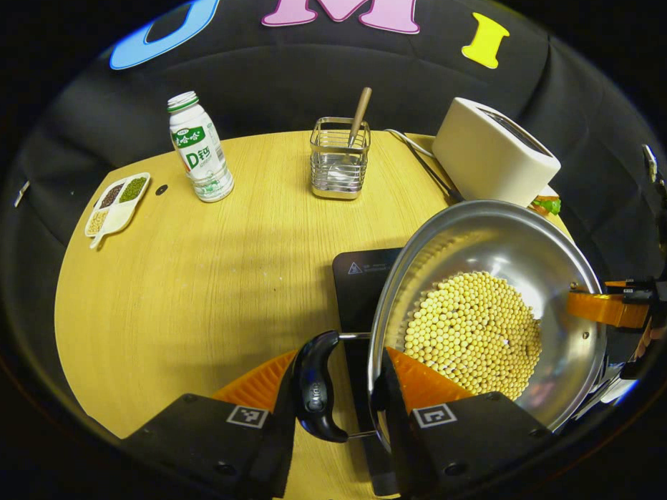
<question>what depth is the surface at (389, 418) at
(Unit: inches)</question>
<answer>2.9</answer>
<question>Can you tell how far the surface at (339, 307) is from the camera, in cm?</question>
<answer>19.6</answer>
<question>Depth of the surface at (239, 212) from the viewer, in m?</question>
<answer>0.319</answer>
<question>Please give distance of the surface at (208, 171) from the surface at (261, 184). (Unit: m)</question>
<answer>0.097</answer>
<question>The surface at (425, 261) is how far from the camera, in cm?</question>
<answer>18.5</answer>
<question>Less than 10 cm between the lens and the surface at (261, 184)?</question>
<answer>No.</answer>
